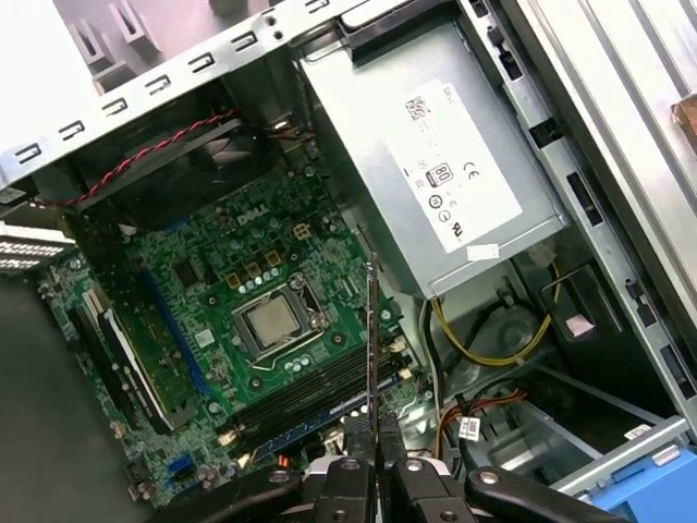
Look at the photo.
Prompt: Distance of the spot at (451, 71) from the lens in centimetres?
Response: 21.1 centimeters

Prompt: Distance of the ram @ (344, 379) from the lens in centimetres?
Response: 34.1 centimeters

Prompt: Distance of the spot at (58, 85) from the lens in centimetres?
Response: 35.4 centimeters

